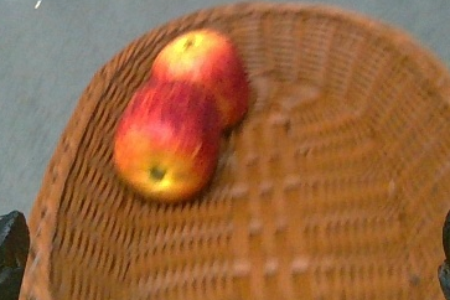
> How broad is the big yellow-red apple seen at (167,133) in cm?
6.2 cm
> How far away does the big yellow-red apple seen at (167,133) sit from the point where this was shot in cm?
28.2 cm
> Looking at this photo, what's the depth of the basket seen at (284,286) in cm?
26.1 cm
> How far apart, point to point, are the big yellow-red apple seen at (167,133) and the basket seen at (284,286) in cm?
10.4 cm
